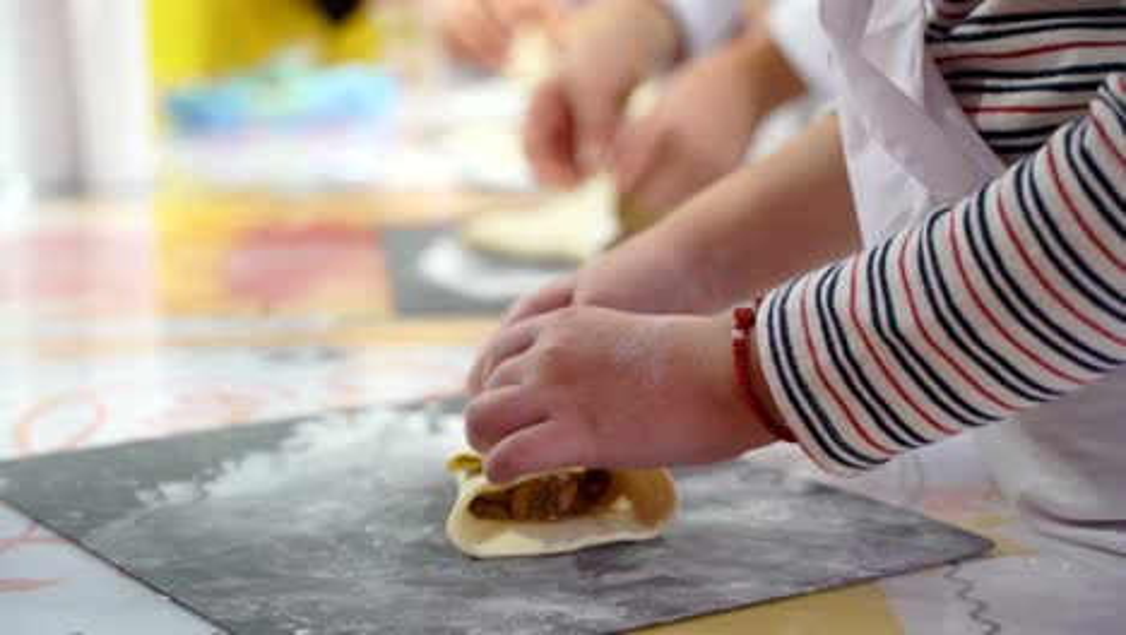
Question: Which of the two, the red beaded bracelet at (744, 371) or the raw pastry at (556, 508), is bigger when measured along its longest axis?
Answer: The raw pastry

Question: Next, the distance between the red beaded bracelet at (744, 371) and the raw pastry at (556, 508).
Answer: 10.3 cm

